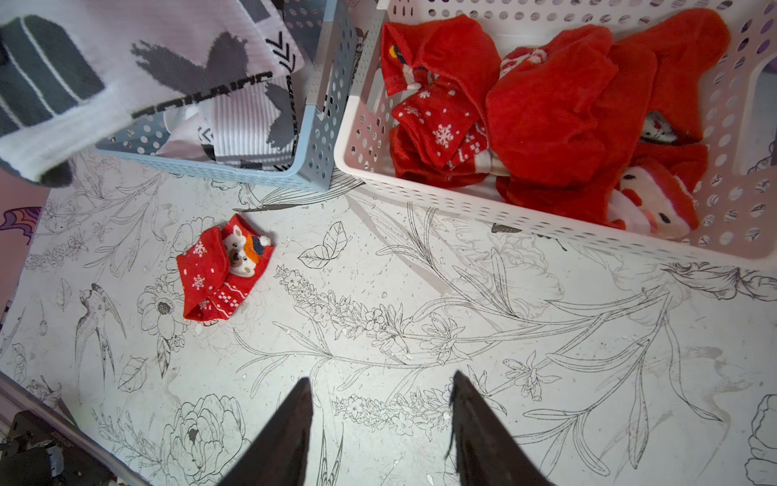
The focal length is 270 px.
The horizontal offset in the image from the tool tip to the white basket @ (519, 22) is 13.7 centimeters to the right.
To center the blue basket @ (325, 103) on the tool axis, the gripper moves 5.7 centimeters to the left and 7.8 centimeters up.
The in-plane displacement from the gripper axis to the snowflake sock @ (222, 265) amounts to 18.8 centimeters to the left and 8.2 centimeters down.
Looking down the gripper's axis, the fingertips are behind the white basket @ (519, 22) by 27.6 centimeters.
